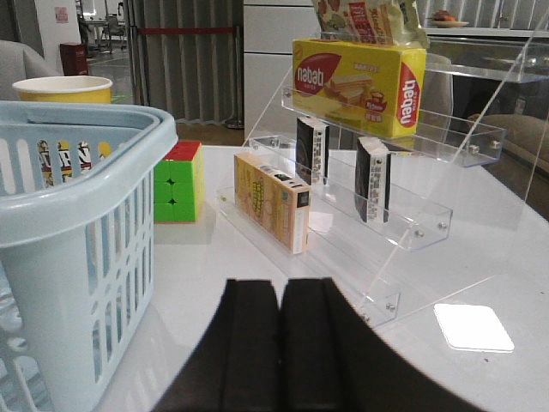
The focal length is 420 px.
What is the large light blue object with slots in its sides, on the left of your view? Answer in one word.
Basket
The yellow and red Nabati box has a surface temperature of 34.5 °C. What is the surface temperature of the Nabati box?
The Nabati box's surface temperature is 34.5 °C.
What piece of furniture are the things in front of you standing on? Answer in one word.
Table
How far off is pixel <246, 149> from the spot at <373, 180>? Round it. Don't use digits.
Twenty-five centimetres.
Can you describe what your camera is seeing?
My dark gripper is over a white table with a light blue plastic basket on the left, a cube with green and red faces behind it, and a clear tiered rack holding small boxes and a yellow and red Nabati box.
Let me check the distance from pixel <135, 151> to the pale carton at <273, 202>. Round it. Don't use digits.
Twenty-six centimetres.
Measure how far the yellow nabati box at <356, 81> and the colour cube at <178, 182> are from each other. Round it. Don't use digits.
Twenty-six centimetres.
